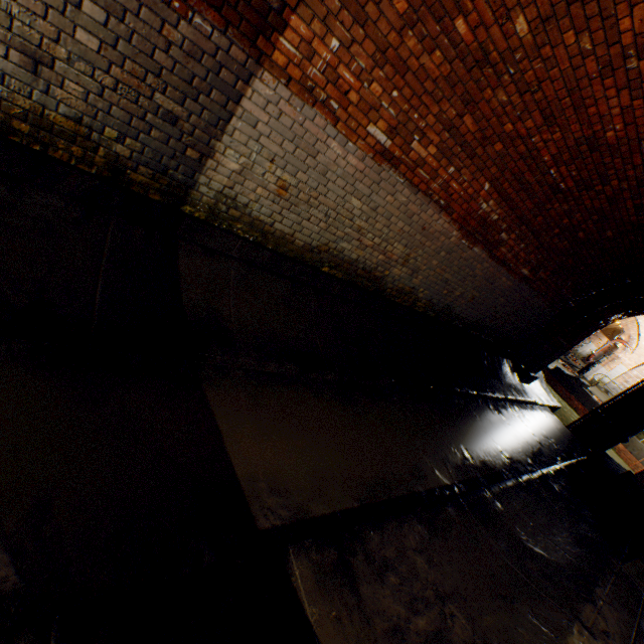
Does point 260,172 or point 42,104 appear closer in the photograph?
point 42,104

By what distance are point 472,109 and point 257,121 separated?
246cm

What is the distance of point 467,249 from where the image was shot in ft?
18.5

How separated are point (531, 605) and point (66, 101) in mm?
5801

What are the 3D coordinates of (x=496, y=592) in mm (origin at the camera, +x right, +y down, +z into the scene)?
(1550, 2399, 2859)

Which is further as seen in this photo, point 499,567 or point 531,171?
point 531,171

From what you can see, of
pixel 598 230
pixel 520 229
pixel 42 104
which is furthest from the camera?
pixel 598 230

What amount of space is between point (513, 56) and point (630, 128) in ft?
6.39

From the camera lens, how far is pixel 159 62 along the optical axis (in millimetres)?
2586

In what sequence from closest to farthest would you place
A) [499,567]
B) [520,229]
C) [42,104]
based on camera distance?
[42,104]
[499,567]
[520,229]

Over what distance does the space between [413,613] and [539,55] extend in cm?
505

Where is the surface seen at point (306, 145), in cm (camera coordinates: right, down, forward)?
(-17, -189, 344)

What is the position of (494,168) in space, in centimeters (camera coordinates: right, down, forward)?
(239, -213, 446)

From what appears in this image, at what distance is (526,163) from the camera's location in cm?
449

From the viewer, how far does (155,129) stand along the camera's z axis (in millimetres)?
2881

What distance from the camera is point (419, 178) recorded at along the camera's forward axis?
423 centimetres

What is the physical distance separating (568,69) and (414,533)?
485cm

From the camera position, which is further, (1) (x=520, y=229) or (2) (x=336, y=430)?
(1) (x=520, y=229)

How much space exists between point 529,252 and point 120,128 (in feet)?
22.5

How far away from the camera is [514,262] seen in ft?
21.2

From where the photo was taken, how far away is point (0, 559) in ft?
4.88

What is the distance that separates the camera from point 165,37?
2.49 metres

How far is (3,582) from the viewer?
1.45 meters
